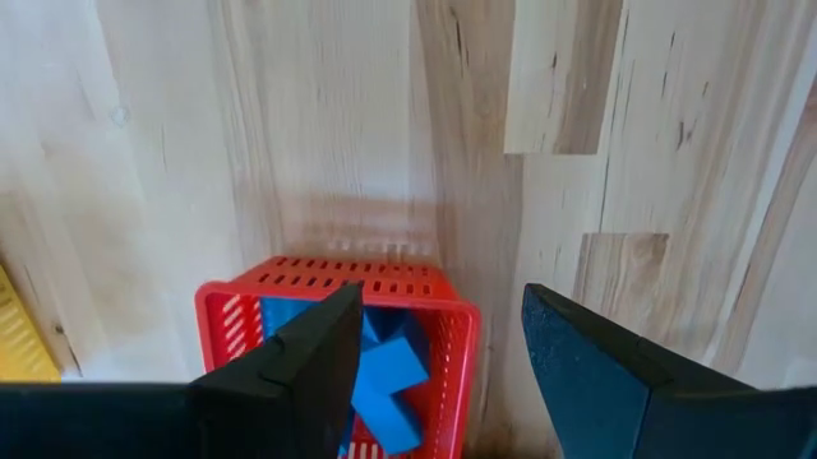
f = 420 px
The distance from the fingertips to the red basket seen at (401,286) is 0.080 m.
Laterally, the blue block seen at (392,369) lies away from the gripper tips by 0.020 m to the left.
The gap from the gripper tips to the yellow basket seen at (27,362) is around 0.262 m.
To line up on the blue block seen at (392,369), the camera view shows the gripper should go down.
The remaining forward travel before the fingers are even with the blue block seen at (392,369) is 0.077 m.
